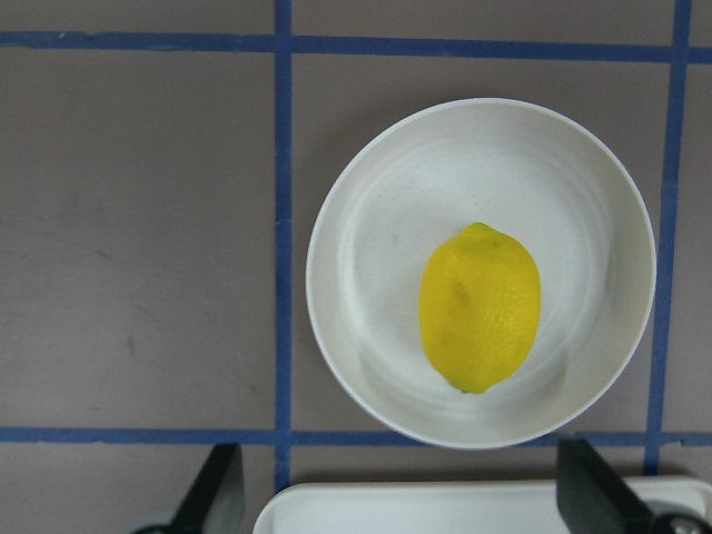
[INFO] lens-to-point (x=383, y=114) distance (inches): 12.0
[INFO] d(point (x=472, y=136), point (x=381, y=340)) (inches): 5.2
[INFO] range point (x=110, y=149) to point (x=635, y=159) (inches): 12.3
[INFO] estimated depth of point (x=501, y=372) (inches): 10.4
